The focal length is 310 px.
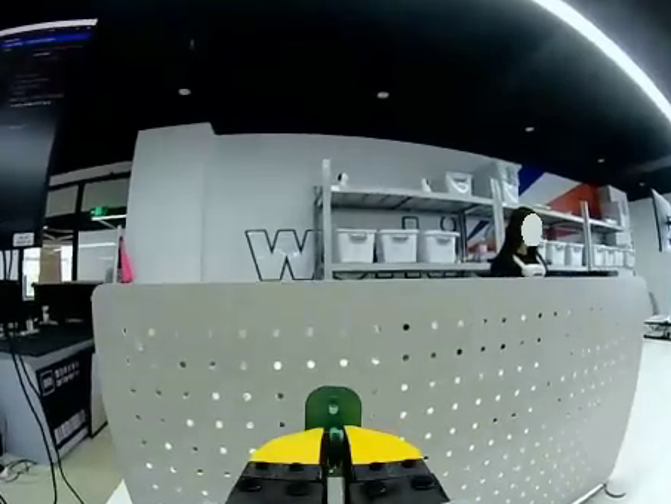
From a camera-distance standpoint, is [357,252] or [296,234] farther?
[296,234]

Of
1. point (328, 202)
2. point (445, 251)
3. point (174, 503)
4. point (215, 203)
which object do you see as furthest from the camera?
point (215, 203)

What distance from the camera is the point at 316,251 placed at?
2.757m

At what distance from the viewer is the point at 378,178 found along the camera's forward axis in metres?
2.972

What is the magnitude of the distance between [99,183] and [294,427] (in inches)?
153.22

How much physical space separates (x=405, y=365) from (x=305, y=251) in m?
2.536

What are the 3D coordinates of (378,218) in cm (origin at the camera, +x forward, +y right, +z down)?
(296.0, 40.7, -31.9)

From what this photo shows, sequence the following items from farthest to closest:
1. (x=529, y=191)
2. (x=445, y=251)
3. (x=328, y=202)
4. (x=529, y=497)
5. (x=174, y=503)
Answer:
(x=529, y=191) → (x=445, y=251) → (x=328, y=202) → (x=529, y=497) → (x=174, y=503)

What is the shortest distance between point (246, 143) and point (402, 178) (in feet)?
5.067

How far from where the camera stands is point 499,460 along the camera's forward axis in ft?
0.808

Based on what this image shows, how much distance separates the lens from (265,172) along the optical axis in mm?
2797

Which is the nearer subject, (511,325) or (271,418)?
(271,418)

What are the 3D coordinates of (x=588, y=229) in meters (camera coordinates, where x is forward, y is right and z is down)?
(2.642, 2.809, -0.337)

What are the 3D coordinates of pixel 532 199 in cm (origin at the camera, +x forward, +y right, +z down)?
(330.6, 243.3, -70.6)

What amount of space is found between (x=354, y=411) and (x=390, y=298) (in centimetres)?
13.2

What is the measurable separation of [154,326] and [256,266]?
249.7 centimetres

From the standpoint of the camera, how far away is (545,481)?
25.3cm

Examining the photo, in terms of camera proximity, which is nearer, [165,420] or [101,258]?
[165,420]

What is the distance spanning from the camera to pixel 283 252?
2.723m

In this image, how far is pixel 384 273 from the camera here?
2478mm

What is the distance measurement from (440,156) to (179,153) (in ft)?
8.577

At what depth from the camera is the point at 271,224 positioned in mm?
2741

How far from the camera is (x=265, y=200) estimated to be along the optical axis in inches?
108.73
